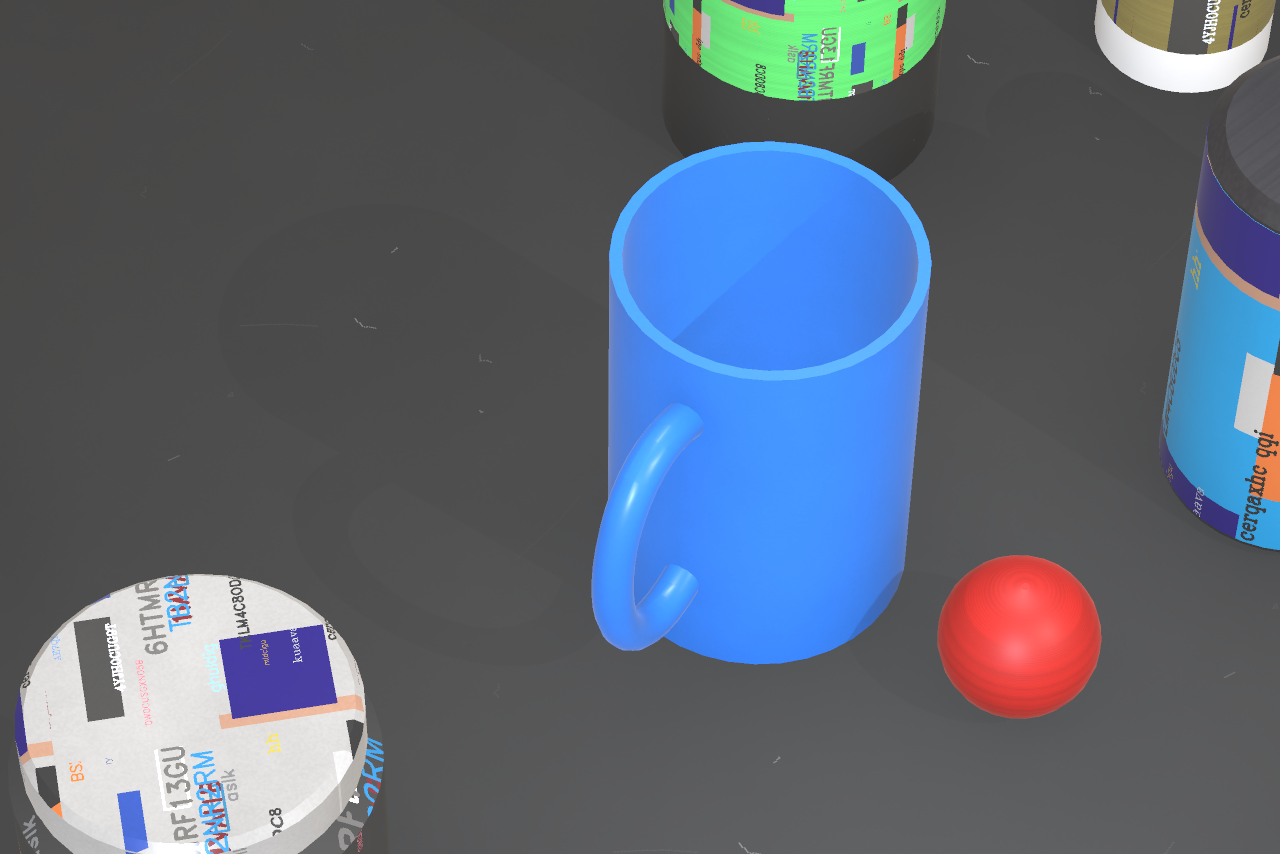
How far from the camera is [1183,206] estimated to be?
118.4cm

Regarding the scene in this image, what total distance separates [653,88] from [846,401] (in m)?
0.221

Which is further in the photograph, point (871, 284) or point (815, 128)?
point (815, 128)

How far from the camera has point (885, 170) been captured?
118.5cm

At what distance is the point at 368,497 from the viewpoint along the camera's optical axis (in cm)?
111.7

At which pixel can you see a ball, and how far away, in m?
[1019,636], 1.045 m

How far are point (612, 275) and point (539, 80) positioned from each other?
0.664 ft

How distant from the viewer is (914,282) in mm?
1036

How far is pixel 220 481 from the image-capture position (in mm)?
1120

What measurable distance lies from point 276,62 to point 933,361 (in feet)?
0.685

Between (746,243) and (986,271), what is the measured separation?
4.61 inches

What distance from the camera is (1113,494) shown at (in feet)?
3.673

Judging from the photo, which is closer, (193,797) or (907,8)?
(193,797)

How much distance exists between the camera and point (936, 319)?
1.157 m

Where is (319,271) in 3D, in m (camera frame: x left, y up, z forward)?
(0.086, 0.041, 1.166)

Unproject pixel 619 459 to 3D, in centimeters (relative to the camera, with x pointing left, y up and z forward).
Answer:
(0.5, -0.8, 106.0)

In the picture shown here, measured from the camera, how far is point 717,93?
1.163 meters

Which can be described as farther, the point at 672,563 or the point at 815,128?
the point at 815,128
